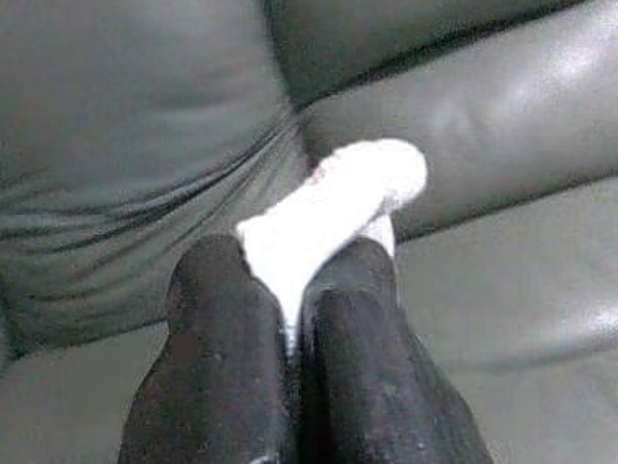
> How far back from the lens is the spot at pixel 192,176?
[A] 45 centimetres
[B] 92 centimetres
[C] 22 centimetres
[B] 92 centimetres
> What distance is the spot at pixel 408,18 from the camera at?
[A] 96 centimetres
[B] 432 centimetres
[C] 203 centimetres
[D] 917 centimetres
[A] 96 centimetres
> what is distance of the spot at pixel 100,115 to the camera
[A] 50 centimetres
[B] 89 centimetres
[B] 89 centimetres
> What is the true 3D distance from the spot at pixel 538,440 to the spot at pixel 408,18?
[A] 29 centimetres
[B] 277 centimetres
[C] 130 centimetres
[D] 61 centimetres
[D] 61 centimetres
> How far off is the spot at pixel 538,440 from whoever took this picture?
[A] 27 centimetres
[B] 59 centimetres
[B] 59 centimetres
